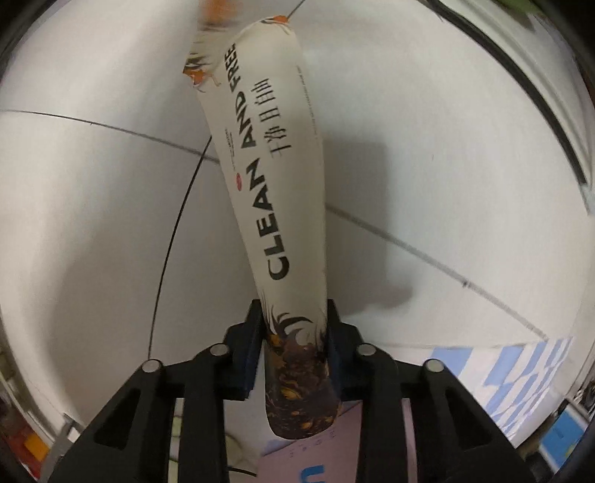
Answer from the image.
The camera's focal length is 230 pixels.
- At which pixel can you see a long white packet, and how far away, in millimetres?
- (275,178), 78 millimetres
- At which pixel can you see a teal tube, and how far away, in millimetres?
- I can't see the teal tube here.
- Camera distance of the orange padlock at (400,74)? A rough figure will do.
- There isn't an orange padlock in this view.
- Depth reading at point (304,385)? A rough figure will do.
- about 93 millimetres
